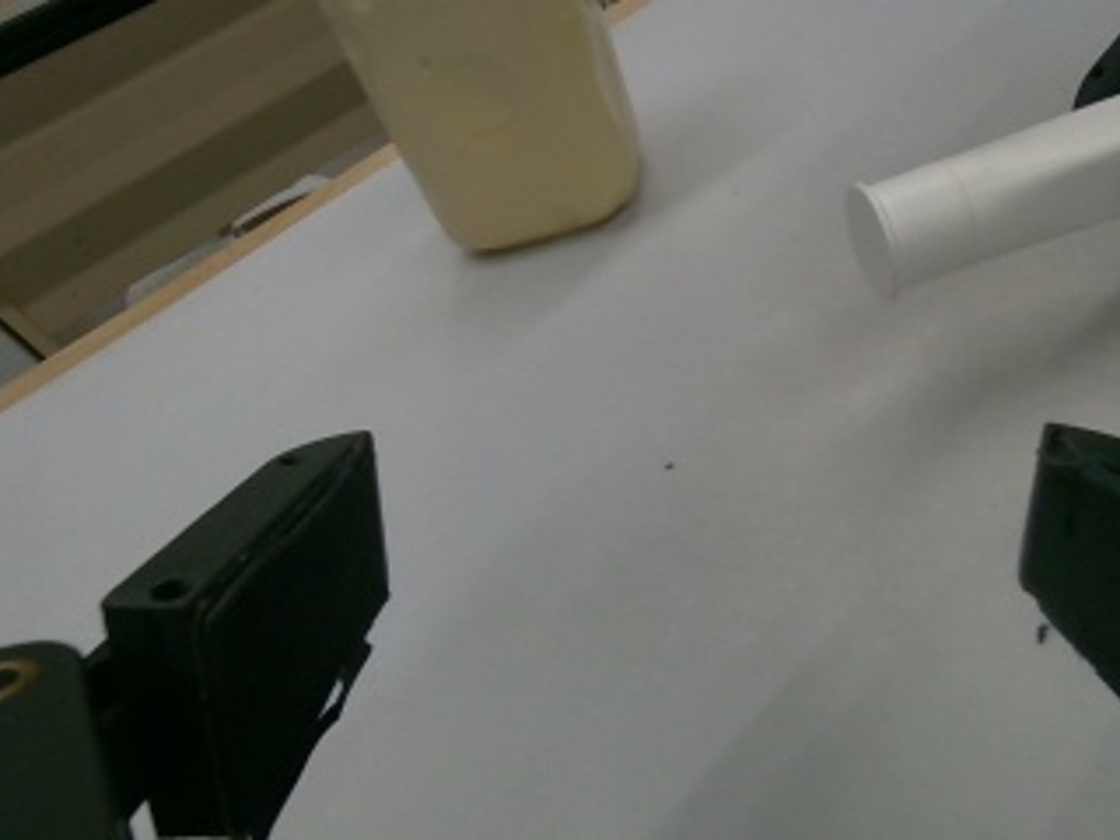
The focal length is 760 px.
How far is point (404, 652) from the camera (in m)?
0.190
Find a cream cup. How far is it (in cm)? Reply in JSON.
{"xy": [484, 106], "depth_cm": 26.3}
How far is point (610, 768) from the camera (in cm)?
15.3
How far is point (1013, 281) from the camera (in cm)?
21.4
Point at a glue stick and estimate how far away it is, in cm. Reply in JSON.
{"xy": [1002, 180], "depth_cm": 15.7}
